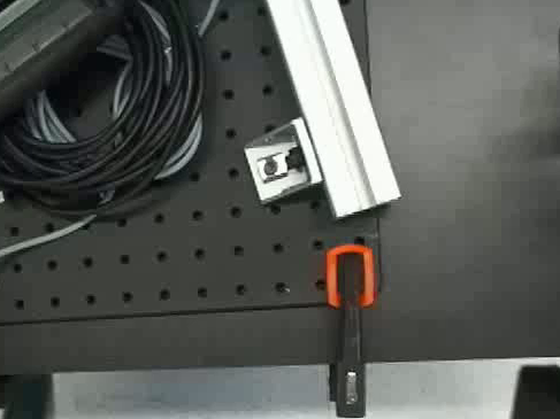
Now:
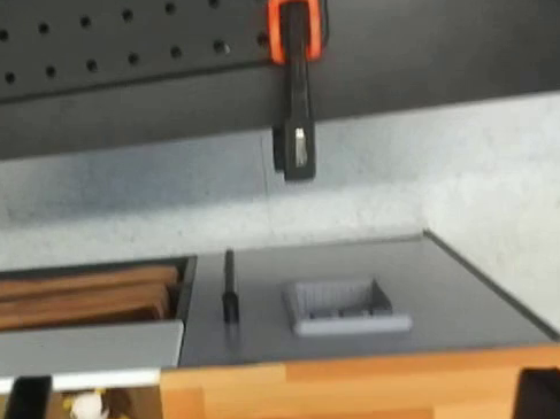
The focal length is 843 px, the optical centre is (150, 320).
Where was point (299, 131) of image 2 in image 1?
[350, 372]
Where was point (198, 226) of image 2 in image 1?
out of view
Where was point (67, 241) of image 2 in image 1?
out of view
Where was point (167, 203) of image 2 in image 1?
[229, 406]
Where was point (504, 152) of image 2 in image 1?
out of view
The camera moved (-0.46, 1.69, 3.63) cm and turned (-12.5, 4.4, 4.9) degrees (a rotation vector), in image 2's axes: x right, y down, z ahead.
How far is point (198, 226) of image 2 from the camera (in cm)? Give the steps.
Same point in image 1: out of view, so can't triangulate
Depth by eye ≈ 124.8 cm
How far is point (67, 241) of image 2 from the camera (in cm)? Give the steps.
Same point in image 1: out of view, so can't triangulate
Depth by eye ≈ 127.8 cm
